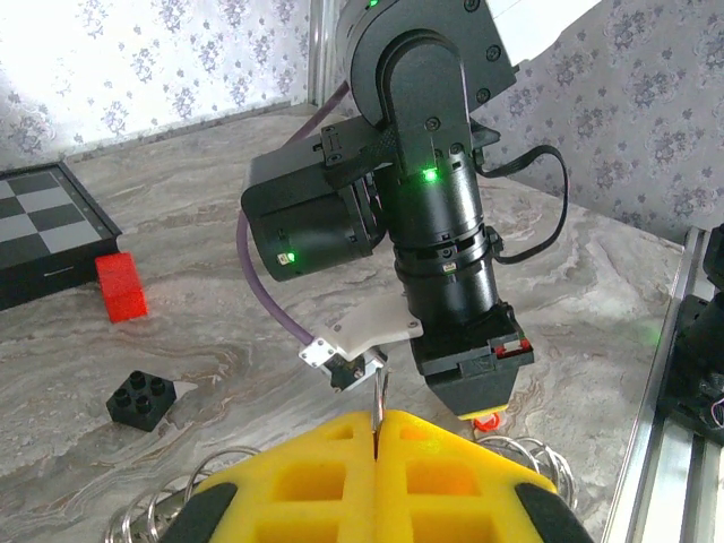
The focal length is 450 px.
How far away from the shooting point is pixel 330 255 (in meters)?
0.242

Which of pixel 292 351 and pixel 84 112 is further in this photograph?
pixel 84 112

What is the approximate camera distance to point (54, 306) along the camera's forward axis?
0.385 meters

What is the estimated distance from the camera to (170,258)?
0.455 meters

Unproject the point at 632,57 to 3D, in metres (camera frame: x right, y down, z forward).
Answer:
(0.372, -0.302, 0.615)

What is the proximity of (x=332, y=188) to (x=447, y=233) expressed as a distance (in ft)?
0.214

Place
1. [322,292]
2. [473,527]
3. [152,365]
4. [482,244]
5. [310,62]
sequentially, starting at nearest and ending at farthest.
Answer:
[473,527] → [482,244] → [152,365] → [322,292] → [310,62]

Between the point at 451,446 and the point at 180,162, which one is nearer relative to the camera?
the point at 451,446

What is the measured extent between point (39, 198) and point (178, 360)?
0.245 m

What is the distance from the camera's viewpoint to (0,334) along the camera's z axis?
354 millimetres

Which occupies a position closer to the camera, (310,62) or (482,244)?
(482,244)

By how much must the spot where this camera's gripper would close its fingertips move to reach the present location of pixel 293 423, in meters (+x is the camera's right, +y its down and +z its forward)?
(-0.055, 0.075, 0.230)

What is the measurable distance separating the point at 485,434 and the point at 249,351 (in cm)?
20.0

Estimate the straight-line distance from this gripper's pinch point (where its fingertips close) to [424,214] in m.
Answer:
0.155

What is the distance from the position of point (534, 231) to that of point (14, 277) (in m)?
0.564

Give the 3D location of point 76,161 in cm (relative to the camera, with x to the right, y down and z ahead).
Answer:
(-40.4, -15.4, 60.9)

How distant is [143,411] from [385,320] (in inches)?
6.88

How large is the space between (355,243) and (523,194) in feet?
1.679

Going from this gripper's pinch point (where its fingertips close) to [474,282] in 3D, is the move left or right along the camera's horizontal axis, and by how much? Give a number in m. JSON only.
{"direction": "right", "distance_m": 0.059}

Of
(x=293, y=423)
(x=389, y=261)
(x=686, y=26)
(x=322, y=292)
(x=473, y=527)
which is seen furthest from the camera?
(x=686, y=26)

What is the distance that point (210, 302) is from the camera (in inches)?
16.21

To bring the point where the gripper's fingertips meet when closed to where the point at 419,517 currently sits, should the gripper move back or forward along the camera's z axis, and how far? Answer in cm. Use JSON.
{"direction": "back", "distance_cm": 3.6}

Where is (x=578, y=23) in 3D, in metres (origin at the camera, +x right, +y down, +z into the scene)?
(0.307, -0.362, 0.638)

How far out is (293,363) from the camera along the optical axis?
14.44 inches

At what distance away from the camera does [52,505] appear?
26.1cm

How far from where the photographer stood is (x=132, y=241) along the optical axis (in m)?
0.470

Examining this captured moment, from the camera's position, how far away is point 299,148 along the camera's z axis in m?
0.241
